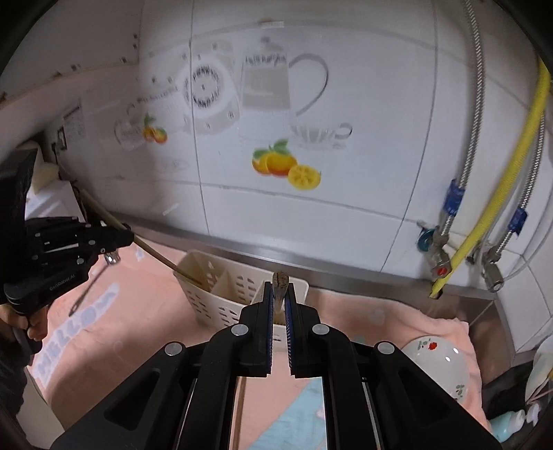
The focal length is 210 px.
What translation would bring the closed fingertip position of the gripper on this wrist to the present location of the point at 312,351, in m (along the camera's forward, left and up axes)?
(-0.062, -0.012, -0.004)

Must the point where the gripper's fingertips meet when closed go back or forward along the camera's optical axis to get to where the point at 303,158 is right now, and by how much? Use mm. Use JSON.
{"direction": "forward", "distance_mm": 138}

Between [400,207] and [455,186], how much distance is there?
0.294 ft

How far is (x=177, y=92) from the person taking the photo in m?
0.25

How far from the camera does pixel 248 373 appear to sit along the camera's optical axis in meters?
0.06

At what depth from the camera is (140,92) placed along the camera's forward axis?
256 mm

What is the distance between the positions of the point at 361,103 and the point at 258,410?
1.470ft

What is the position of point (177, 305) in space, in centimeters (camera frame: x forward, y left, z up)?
(39.7, 20.6, -14.7)

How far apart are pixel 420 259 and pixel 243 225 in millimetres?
311

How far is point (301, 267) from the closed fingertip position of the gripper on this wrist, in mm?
224

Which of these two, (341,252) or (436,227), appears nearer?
(436,227)

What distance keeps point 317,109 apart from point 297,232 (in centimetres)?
19.0

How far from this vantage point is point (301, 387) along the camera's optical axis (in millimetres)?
282

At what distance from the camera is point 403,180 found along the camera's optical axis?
23.8cm

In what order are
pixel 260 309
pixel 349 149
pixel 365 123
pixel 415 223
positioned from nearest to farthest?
1. pixel 260 309
2. pixel 365 123
3. pixel 349 149
4. pixel 415 223

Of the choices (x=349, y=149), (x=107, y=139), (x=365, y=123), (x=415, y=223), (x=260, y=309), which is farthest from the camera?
(x=107, y=139)

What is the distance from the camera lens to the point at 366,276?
1.090 ft

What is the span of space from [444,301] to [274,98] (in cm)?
44.5

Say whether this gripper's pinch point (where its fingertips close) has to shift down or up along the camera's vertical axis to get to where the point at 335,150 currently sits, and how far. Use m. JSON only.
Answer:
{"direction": "up", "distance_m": 0.145}

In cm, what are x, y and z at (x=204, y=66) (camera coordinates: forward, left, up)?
(21.6, 10.1, 23.6)

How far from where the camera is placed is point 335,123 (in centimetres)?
22.7

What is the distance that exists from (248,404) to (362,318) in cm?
25.7

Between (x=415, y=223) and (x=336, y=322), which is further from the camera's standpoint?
(x=336, y=322)

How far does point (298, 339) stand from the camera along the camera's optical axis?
0.234ft

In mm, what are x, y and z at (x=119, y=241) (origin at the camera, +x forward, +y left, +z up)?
(166, 152, -5)

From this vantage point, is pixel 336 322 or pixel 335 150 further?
pixel 336 322

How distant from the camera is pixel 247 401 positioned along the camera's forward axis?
259 mm
